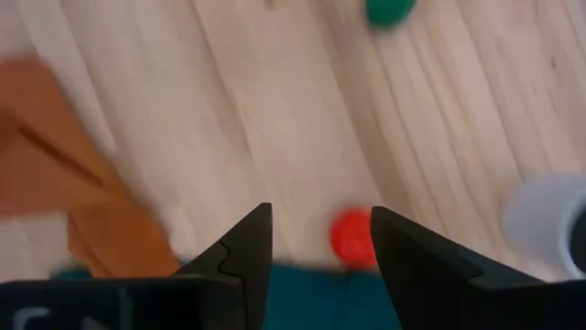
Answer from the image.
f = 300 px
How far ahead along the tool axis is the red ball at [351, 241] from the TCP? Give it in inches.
The red ball at [351, 241]: 5.7 in.
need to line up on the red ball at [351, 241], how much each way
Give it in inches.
Shift it 1.8 in to the right and 4.3 in down.
